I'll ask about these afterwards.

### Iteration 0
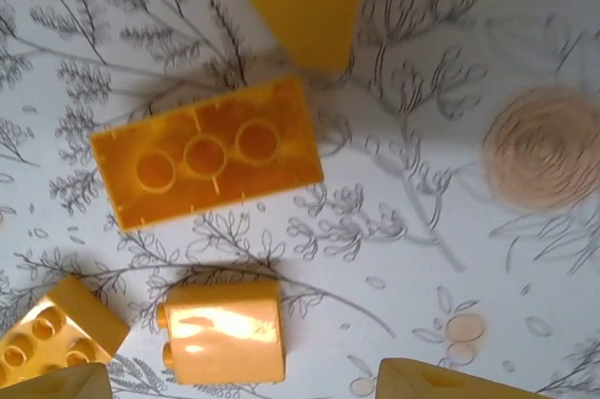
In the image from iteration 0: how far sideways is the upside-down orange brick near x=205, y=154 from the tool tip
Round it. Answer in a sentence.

The left/right gap between the gripper fingers and the upside-down orange brick near x=205, y=154 measures 1 centimeter left.


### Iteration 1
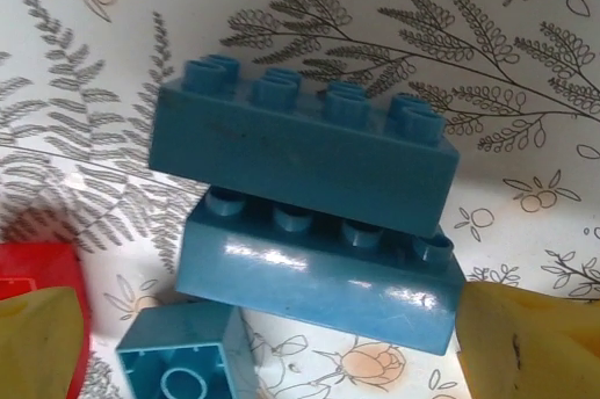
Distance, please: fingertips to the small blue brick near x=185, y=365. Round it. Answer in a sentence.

The gap between the jaw tips and the small blue brick near x=185, y=365 is about 5 centimeters.


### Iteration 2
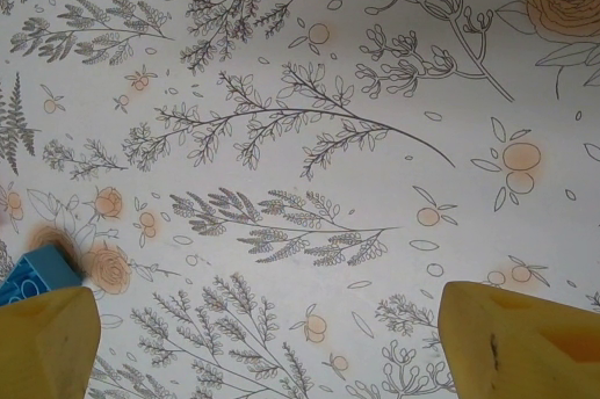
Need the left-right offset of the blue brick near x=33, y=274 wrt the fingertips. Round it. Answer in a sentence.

The left/right displacement of the blue brick near x=33, y=274 relative to the tool tip is 13 centimeters left.


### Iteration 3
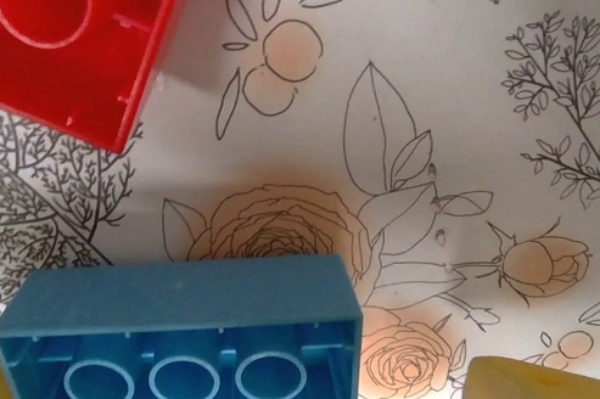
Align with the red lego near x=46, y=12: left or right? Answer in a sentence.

Aligning the TCP with the red lego near x=46, y=12 requires a shift to the left.


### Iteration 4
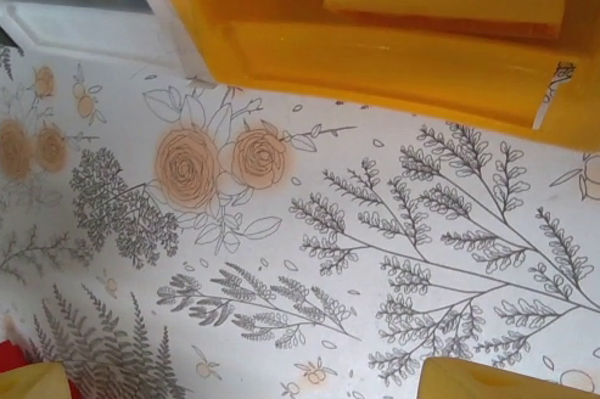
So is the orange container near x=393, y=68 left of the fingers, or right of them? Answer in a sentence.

The side of the gripper that the orange container near x=393, y=68 is on is the right.


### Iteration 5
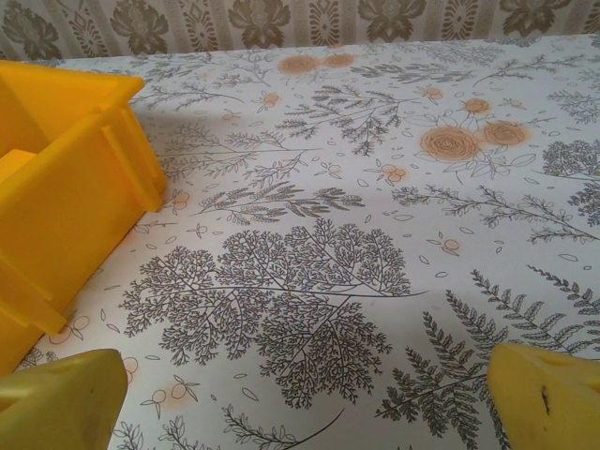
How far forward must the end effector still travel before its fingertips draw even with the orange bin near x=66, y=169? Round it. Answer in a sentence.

The orange bin near x=66, y=169 lies ahead of the gripper tips, along the gripper axis, by 10 centimeters.

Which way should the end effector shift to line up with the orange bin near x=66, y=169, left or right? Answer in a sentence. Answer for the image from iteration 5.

Relative to my fingers, the orange bin near x=66, y=169 is on my left.

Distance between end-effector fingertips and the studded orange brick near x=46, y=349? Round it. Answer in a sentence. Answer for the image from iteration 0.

The Euclidean distance from the gripper fingertips to the studded orange brick near x=46, y=349 is 10 centimeters.

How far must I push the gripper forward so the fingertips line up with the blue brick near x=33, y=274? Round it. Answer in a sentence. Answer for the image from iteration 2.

Along the tool axis, the blue brick near x=33, y=274 sits beyond the tool tip by 13 centimeters.

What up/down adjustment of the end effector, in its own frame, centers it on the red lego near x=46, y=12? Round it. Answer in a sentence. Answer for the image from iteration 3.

The up/down offset of the red lego near x=46, y=12 from the tool axis, in the end effector's frame, is 7 centimeters up.

